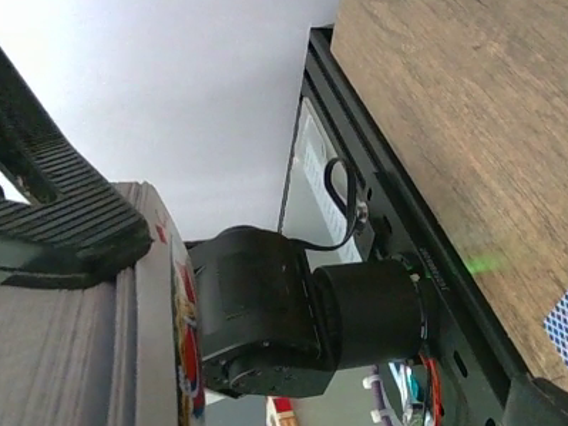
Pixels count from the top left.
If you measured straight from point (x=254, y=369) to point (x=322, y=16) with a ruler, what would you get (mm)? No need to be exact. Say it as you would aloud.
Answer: Three hundred seventy-six millimetres.
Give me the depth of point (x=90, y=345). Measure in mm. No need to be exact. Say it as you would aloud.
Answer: Sixty-five millimetres.
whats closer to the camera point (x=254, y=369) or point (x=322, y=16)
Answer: Point (x=254, y=369).
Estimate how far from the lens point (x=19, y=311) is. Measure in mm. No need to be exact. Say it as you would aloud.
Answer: Seventy-two millimetres.
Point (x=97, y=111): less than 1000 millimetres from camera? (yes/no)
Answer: Yes.
